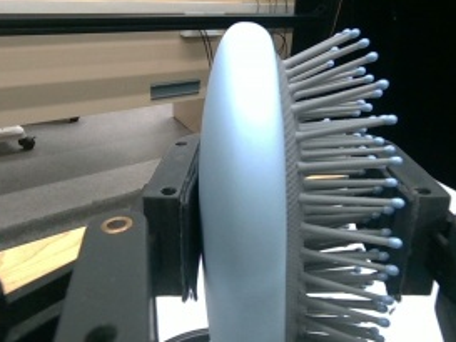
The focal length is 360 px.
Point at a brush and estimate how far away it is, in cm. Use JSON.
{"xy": [284, 249], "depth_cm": 7.1}
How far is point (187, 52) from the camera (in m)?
1.394
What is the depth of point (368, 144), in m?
0.094
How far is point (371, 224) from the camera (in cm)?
9.0
